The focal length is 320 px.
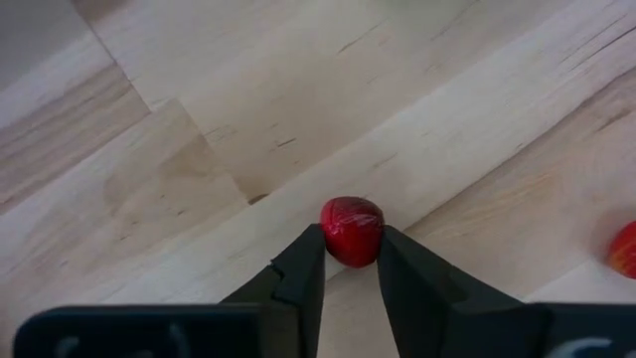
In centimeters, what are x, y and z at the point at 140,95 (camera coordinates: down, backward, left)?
(-2.8, -10.4, 5.9)

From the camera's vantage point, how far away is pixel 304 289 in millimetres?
63

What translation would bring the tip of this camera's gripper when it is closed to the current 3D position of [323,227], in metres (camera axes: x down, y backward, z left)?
(-0.005, 0.006, 0.009)

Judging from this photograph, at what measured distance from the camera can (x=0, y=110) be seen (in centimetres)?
10.3

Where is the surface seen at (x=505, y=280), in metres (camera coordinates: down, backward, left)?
(0.038, -0.122, -0.071)

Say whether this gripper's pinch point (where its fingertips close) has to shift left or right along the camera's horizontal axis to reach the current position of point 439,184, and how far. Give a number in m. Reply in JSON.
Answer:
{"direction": "right", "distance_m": 0.032}

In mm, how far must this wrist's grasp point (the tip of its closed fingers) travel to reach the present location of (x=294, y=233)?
20

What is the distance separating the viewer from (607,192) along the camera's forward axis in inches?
4.59

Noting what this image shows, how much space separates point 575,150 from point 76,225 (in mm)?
178

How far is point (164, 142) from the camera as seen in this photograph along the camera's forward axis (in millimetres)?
107

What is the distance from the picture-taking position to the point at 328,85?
0.346ft

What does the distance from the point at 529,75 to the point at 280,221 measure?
9.8cm

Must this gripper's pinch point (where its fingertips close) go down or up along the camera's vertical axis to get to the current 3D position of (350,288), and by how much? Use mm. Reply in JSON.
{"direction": "down", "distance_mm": 21}

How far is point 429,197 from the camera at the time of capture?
11.4 centimetres

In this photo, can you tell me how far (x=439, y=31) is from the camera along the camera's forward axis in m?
0.104

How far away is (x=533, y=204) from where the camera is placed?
11.6 cm

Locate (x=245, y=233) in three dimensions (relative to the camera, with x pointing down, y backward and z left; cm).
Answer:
(1.8, -11.4, 2.7)

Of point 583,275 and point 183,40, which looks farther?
point 583,275

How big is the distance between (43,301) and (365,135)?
0.430 ft

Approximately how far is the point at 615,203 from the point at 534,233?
3.2 centimetres

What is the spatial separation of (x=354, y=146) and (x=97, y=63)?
0.285ft

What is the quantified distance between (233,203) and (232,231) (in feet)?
0.033

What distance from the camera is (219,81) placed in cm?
10.4
